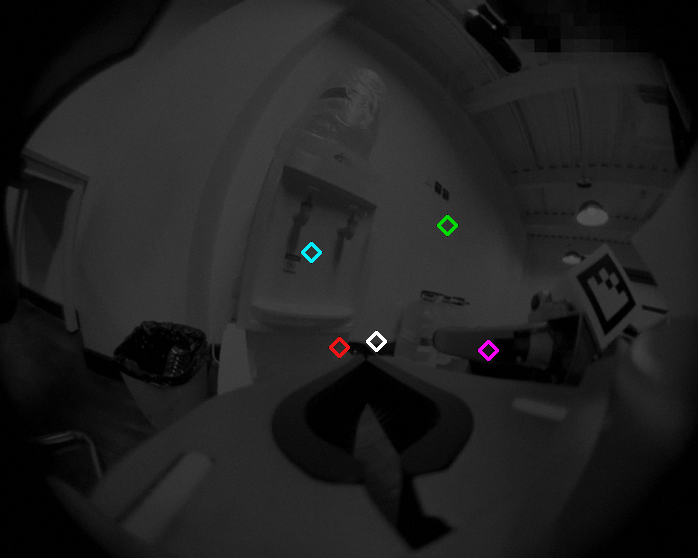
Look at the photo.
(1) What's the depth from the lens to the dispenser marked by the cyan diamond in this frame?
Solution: approx. 0.361 metres
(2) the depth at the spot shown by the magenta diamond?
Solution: approx. 0.101 metres
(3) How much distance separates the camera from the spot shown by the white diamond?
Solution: approx. 1.009 metres
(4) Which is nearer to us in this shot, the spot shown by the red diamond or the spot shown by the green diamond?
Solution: the spot shown by the red diamond
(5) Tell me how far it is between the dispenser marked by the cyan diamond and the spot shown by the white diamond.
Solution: approx. 0.835 metres
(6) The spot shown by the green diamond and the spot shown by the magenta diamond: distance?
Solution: approx. 1.423 metres
